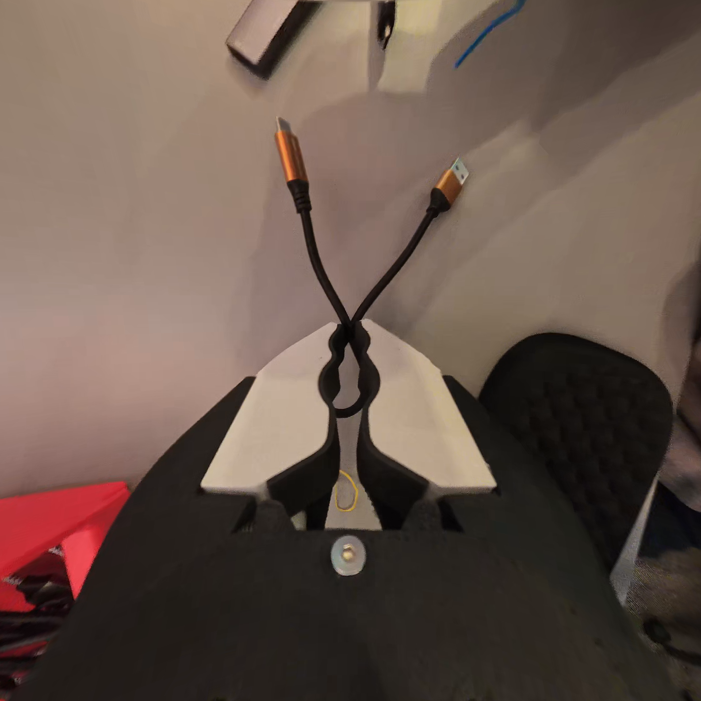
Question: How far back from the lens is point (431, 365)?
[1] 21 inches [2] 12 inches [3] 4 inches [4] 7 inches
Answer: [3] 4 inches

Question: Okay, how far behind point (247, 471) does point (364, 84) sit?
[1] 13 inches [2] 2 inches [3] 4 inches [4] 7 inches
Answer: [3] 4 inches

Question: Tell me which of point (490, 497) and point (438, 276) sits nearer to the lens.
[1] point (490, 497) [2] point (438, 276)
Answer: [1] point (490, 497)

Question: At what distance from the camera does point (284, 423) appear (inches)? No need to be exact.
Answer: 3 inches

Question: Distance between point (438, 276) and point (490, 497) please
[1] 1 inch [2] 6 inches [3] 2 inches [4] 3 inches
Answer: [2] 6 inches

